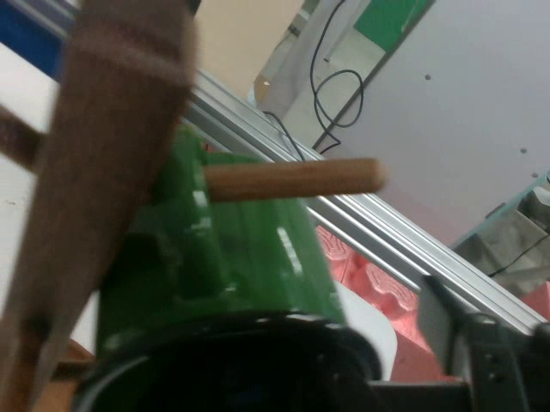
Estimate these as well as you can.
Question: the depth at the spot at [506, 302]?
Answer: Its depth is about 0.751 meters.

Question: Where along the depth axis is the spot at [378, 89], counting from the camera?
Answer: 0.799 meters or so.

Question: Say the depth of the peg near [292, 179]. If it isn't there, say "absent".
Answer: That's 0.126 meters.

